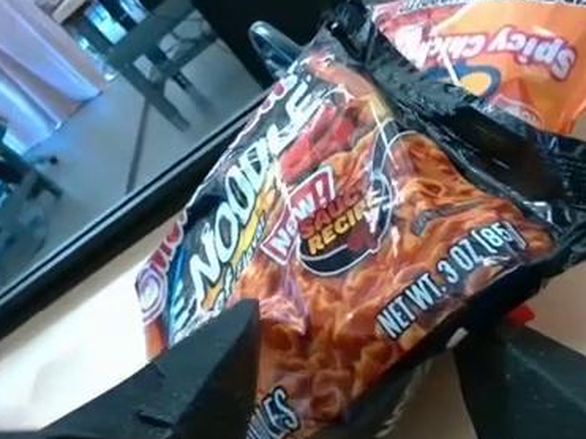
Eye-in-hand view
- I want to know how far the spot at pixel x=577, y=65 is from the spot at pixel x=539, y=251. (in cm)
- about 5.9 cm
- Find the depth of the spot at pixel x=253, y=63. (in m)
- about 2.375 m
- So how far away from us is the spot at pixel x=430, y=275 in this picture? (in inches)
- about 3.6 in
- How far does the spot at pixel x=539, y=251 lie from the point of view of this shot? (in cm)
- about 8.8 cm
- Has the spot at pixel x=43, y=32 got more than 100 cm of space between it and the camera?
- yes
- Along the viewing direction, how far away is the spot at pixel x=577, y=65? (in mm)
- about 121 mm
